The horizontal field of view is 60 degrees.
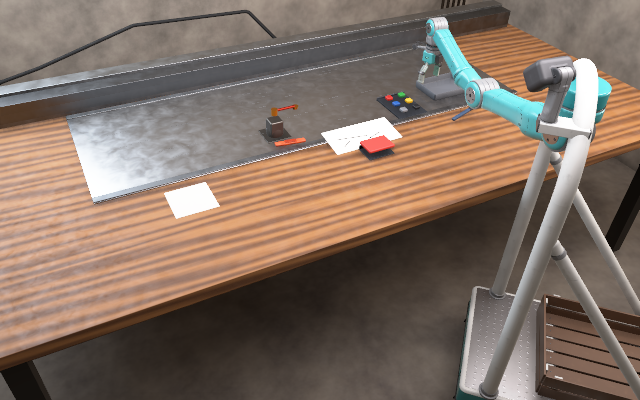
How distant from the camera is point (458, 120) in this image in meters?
2.525

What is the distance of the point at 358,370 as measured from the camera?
2.477 metres

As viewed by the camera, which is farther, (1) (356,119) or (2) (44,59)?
(2) (44,59)

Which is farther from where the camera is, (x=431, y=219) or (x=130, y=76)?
(x=130, y=76)

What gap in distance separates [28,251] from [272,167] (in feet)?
2.958

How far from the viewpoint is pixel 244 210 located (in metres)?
1.992

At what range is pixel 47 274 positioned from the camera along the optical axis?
5.666ft

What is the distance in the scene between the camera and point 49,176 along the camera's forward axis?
6.935ft

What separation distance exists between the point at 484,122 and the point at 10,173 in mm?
1973

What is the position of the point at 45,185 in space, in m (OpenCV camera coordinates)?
(-1.017, -0.054, 2.070)

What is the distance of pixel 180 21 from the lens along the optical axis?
3.495 meters

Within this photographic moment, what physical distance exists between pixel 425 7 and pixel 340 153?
252.8cm

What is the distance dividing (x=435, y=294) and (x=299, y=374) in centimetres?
83.0

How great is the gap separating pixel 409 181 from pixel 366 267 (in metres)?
0.927

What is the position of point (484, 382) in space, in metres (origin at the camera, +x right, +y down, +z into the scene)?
(0.621, 0.689, 2.109)

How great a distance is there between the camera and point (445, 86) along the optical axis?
9.055 ft

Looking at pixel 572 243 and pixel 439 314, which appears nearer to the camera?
pixel 439 314

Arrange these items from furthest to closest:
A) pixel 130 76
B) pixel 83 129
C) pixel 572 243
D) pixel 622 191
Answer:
pixel 622 191 > pixel 572 243 > pixel 130 76 > pixel 83 129

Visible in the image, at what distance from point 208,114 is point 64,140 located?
1.978ft

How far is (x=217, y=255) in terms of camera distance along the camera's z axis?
181.3cm

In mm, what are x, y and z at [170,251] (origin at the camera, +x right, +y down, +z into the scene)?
(-487, 168, 1821)

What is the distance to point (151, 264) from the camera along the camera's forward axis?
177.3 cm

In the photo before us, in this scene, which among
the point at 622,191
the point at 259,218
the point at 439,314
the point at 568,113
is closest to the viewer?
the point at 568,113
